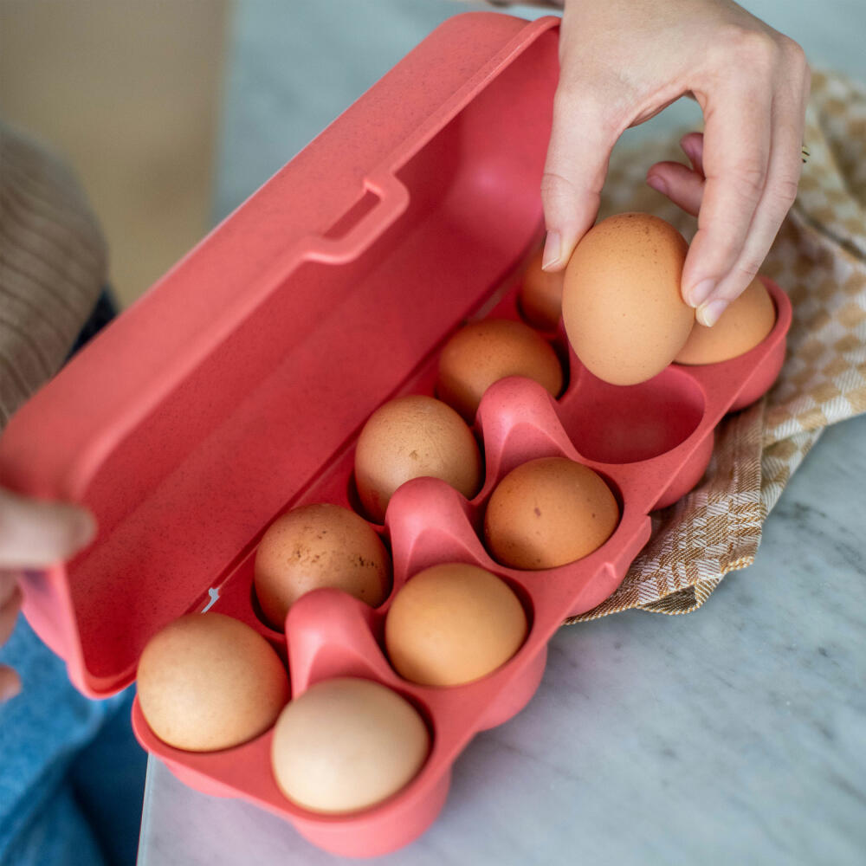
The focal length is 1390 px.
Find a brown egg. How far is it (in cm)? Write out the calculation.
Location: (626, 298)
Edges: (621, 383), (633, 213)
Size in pixels = √((633 − 621)² + (383 − 213)²) = 170 px
Real size ≈ 5.6 cm
Depth = focal length × real size / size in pixels = 1390 × 5.6 / 170 = 45.8 cm
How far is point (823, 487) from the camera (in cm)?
49.6
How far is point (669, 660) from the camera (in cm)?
45.0
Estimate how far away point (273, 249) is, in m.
0.413
